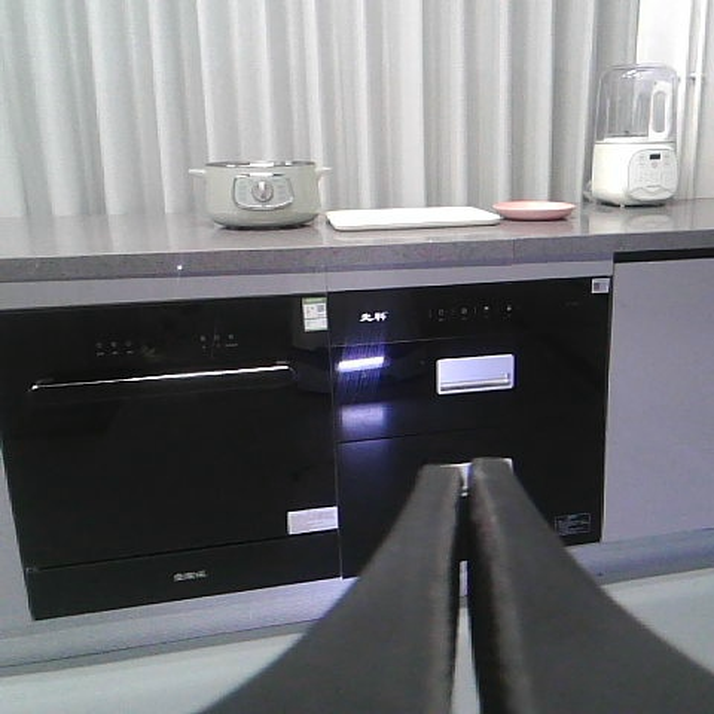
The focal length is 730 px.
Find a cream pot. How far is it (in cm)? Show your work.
Location: (249, 194)
Endpoints: (206, 194), (317, 194)
Size in the image = 317 - 206 = 111 px
Real size ≈ 23.7 cm
Depth = focal length × real size / size in the image = 730 × 23.7 / 111 = 155.9 cm
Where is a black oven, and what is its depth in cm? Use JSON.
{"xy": [167, 427], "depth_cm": 136.6}
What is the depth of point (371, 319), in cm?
140.2
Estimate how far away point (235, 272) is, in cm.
132.3
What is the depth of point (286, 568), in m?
1.51
